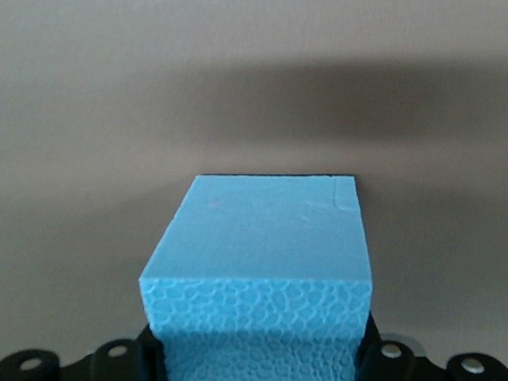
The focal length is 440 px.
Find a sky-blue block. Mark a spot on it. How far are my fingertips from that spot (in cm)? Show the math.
Where the fingertips would meet: at (267, 309), depth ≈ 16.4 cm
Sky-blue block: at (258, 284), depth ≈ 11.4 cm
Ahead = object depth - fingertip depth = 11.4 - 16.4 = -5.0 cm
Right of the fingertips ≈ 0.1 cm
Down from the fingertips ≈ -2.5 cm
Distance = √(ahead² + right² + down²) = √((-5.0)² + 0.1² + (-2.5)²) = 5.6 cm
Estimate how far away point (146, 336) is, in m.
0.124
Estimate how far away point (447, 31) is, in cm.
15.1
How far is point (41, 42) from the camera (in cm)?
14.9
